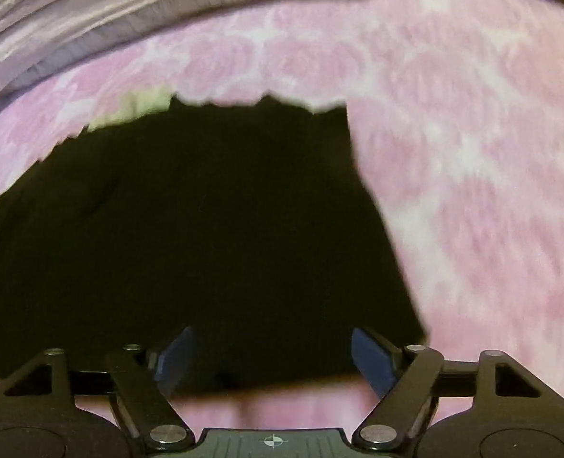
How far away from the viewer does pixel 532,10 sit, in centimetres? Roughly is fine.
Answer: 42 cm, roughly.
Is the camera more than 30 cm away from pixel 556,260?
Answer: No
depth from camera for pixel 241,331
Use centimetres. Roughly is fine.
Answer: Around 22 cm.
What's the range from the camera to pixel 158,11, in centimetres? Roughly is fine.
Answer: About 49 cm from the camera.
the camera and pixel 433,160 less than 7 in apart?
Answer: No
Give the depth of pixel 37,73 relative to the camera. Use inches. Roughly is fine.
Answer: Approximately 20 in.
